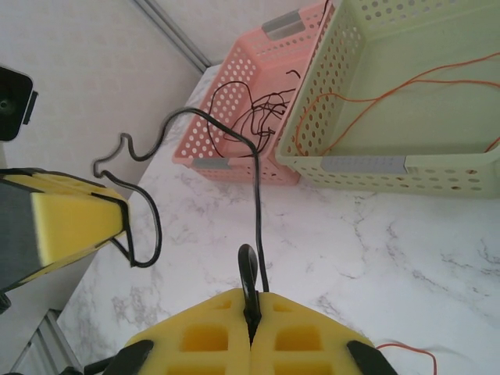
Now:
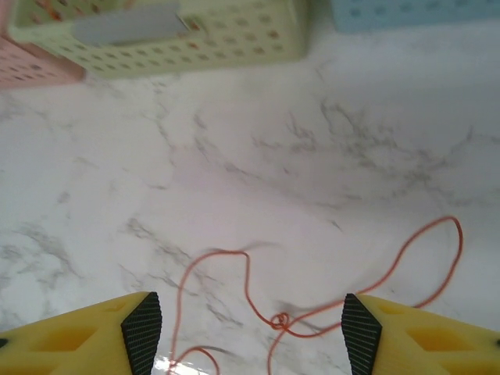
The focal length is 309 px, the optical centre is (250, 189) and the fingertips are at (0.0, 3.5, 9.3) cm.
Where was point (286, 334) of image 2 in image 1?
out of view
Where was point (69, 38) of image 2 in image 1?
[313, 165]
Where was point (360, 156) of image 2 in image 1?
out of view
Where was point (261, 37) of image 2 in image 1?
[463, 181]
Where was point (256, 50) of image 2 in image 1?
[454, 187]
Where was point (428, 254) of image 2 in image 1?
out of view
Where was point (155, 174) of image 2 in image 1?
[347, 266]
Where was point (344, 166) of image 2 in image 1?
out of view
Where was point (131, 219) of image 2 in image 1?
[321, 297]
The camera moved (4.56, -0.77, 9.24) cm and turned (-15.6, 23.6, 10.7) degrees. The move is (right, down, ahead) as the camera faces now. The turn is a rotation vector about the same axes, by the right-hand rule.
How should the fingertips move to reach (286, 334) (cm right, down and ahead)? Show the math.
Match in image 1: out of view, so can't triangulate
Estimated depth ≈ 20.2 cm
Right of the camera = (x - centre x) × depth / focal length = (286 - 250) × 20.2 / 309 = 2.4 cm
Down from the camera = (y - centre y) × depth / focal length = (334 - 189) × 20.2 / 309 = 9.5 cm
Offset = (right, down, depth) - fingertips = (2.4, 9.5, 20.2) - (0.0, 3.5, 9.3) = (2.4, 6.0, 10.9) cm
Would the fingertips close on that exact spot? no
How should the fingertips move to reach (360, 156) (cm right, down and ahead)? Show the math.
Match in image 1: out of view, so can't triangulate
Estimated depth ≈ 20.5 cm
Right of the camera = (x - centre x) × depth / focal length = (360 - 250) × 20.5 / 309 = 7.3 cm
Down from the camera = (y - centre y) × depth / focal length = (156 - 189) × 20.5 / 309 = -2.2 cm
Offset = (right, down, depth) - fingertips = (7.3, -2.2, 20.5) - (0.0, 3.5, 9.3) = (7.3, -5.7, 11.2) cm
Would the fingertips close on that exact spot? no
